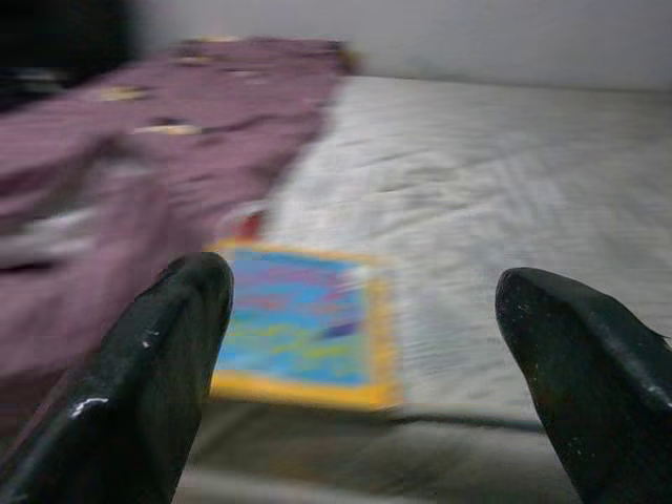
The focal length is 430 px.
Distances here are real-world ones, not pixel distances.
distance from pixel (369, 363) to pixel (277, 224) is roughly 24.2 cm
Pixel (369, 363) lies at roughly 30.1 cm from the camera.
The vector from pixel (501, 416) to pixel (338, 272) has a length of 18.1 cm.
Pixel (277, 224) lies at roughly 49.6 cm from the camera.
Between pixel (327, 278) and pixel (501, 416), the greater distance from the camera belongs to pixel (327, 278).
